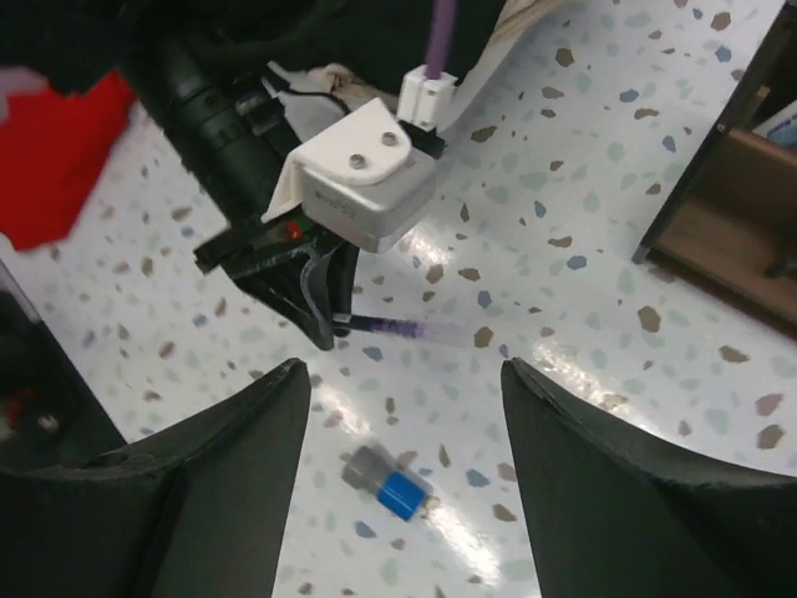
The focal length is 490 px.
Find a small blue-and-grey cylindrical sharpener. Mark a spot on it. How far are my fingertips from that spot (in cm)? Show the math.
Where the fingertips would meet: at (403, 365), depth: about 14.9 cm
Small blue-and-grey cylindrical sharpener: at (369, 472), depth: about 39.3 cm
Ahead = object depth - fingertip depth = 39.3 - 14.9 = 24.4 cm
Right of the fingertips: about -3.0 cm
Down from the fingertips: about 11.6 cm
Total distance = sqrt(ahead^2 + right^2 + down^2) = sqrt(24.4^2 + (-3.0)^2 + 11.6^2) = 27.2 cm
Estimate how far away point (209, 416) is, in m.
0.096
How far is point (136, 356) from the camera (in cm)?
50.0
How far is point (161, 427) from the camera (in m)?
0.474
